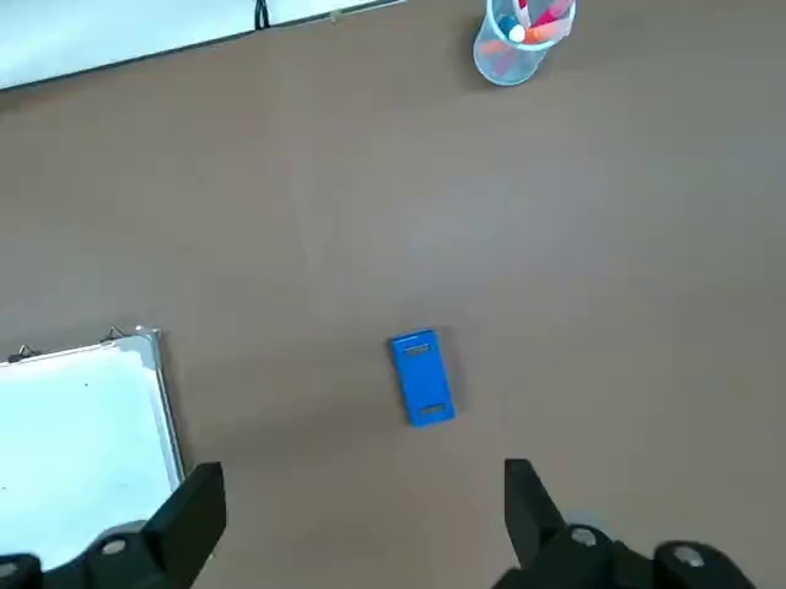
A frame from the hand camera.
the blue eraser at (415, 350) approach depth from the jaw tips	0.39 m
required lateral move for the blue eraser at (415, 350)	Right
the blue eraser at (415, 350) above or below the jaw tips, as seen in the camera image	Above
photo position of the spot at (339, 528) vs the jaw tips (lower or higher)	Lower
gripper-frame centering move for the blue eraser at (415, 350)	0.03 m to the right, then 0.05 m down
